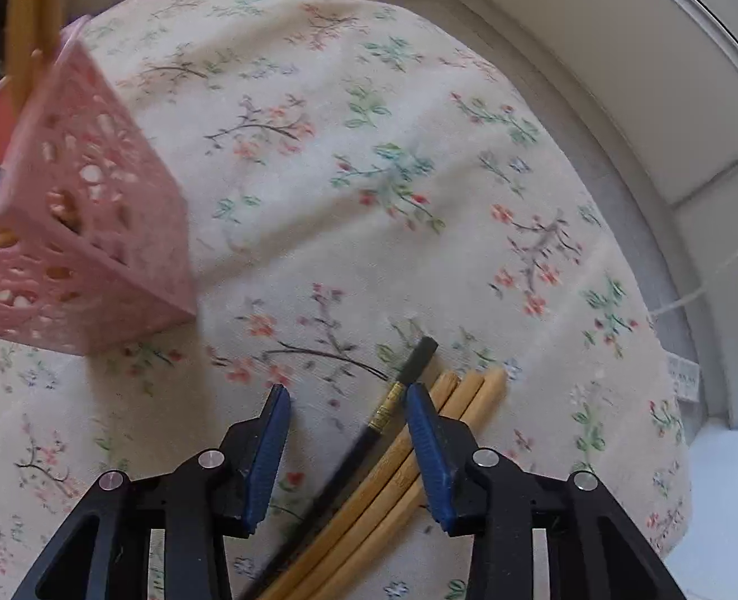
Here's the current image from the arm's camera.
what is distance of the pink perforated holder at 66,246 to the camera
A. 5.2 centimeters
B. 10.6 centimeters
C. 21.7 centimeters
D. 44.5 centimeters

A. 5.2 centimeters

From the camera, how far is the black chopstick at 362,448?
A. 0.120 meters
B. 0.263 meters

A. 0.120 meters

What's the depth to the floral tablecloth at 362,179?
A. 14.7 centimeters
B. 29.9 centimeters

A. 14.7 centimeters

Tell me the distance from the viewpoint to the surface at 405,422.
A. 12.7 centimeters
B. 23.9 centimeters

A. 12.7 centimeters

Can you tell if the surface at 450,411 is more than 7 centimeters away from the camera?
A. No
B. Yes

B. Yes

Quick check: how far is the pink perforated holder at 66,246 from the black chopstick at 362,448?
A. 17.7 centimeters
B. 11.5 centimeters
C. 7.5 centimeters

B. 11.5 centimeters

